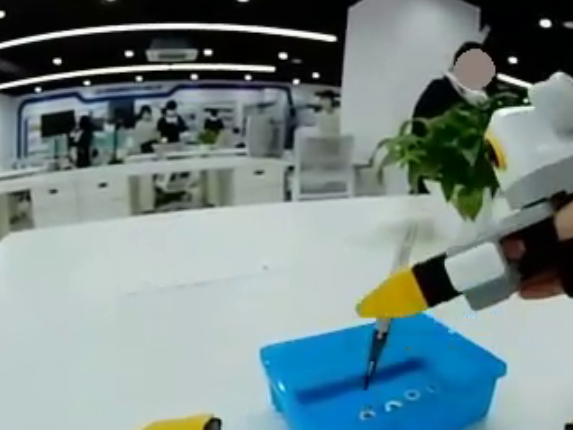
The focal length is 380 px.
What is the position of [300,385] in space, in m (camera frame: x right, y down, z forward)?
(0.007, 0.146, 0.307)

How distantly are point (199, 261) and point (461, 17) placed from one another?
353.9cm

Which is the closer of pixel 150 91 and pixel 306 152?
pixel 306 152

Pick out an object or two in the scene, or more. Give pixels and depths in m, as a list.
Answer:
- tweezers (376, 347): 0.232 m

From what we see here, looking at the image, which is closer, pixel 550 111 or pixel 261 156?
pixel 550 111

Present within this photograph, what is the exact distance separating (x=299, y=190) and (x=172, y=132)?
9.437 ft

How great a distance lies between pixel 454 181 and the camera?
718 millimetres

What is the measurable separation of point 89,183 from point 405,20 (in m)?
2.840

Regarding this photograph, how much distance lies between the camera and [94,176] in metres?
2.451

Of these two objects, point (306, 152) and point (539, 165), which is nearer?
point (539, 165)

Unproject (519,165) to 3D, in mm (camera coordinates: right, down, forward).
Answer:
(130, -30, 185)

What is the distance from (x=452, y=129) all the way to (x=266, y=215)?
1.793ft

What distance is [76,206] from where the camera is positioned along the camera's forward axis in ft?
7.922

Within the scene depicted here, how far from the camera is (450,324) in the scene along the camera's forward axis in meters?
0.418

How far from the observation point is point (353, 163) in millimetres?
3162

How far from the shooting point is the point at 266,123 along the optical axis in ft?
11.533

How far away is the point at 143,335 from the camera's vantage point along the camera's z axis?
1.390 ft

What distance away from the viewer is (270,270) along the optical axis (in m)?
0.633
